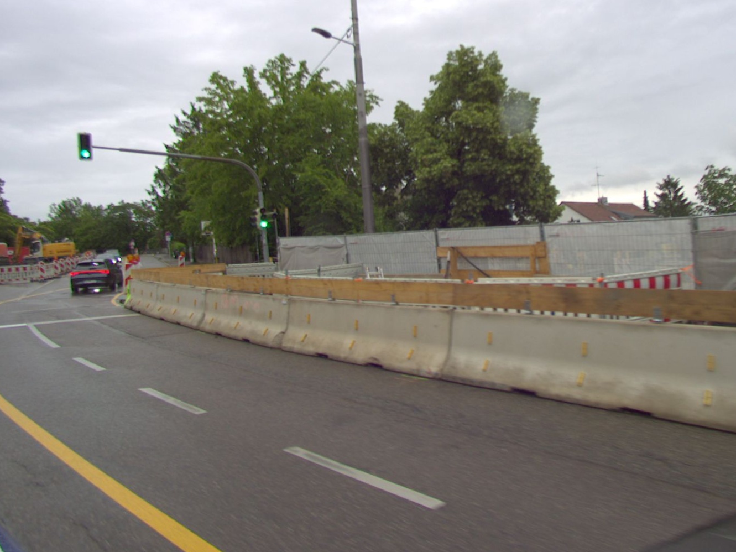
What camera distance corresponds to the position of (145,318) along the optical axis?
1395 cm

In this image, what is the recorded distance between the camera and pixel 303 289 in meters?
9.05

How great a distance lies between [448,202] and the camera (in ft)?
61.9

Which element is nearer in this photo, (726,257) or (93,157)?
(726,257)

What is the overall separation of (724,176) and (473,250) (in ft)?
91.4

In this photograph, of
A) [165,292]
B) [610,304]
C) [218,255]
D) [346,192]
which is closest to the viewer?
[610,304]

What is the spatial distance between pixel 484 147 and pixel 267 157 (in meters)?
19.2

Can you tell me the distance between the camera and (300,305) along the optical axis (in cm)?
903

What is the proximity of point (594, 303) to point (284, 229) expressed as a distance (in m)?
26.8

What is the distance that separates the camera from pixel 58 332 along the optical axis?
11951 millimetres

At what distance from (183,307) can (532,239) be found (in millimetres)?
8239

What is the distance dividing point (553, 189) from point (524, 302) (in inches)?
484

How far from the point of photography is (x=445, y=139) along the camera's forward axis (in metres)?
17.1

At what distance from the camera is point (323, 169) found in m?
25.2

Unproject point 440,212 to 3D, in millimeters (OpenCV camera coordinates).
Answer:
(2550, -2139, 18912)

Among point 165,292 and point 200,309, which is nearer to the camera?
point 200,309

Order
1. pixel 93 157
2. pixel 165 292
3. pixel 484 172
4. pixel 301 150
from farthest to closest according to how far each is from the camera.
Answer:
pixel 301 150
pixel 93 157
pixel 484 172
pixel 165 292

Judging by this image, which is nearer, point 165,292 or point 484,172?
point 165,292

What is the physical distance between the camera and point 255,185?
28346 millimetres

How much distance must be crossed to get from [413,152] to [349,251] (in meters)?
4.89

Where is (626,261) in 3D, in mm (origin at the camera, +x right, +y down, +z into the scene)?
(5330, -281, 10917)

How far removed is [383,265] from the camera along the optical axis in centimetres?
1670

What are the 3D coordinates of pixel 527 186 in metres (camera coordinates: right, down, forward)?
(4.72, -2.58, 15.80)
